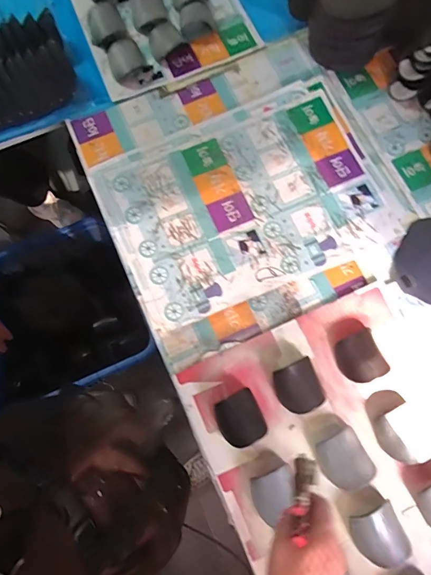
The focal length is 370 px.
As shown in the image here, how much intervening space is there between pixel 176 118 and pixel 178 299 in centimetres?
44.5

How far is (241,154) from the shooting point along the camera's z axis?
2.918 feet

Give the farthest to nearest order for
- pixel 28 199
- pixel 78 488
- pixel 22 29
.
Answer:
pixel 28 199
pixel 22 29
pixel 78 488

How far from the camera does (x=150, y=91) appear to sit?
0.945 metres

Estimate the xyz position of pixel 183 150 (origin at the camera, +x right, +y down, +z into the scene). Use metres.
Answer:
(-0.077, -0.309, 0.883)

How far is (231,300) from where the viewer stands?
2.539ft

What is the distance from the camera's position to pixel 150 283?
30.65 inches

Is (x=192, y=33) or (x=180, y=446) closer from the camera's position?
(x=192, y=33)

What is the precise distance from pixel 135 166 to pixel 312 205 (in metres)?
0.403

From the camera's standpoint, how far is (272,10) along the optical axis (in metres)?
1.035

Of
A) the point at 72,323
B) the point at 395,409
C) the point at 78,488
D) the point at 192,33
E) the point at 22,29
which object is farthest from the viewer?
the point at 72,323

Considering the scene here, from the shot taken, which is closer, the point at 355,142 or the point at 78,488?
the point at 78,488

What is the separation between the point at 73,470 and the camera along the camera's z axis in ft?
1.308

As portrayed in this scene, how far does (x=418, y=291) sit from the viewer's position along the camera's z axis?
2.630 ft

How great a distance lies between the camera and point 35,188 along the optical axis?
1476 millimetres

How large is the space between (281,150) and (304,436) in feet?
2.036

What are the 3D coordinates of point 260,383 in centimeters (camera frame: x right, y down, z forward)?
(8.5, 18.9, 72.1)

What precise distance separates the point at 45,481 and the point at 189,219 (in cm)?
59.0

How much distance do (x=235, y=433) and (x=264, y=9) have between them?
1.050 metres

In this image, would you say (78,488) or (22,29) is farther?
(22,29)

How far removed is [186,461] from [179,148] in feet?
3.499

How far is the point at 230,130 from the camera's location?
0.903m

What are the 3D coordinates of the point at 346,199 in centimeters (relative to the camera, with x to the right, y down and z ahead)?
(28.0, -18.6, 85.1)
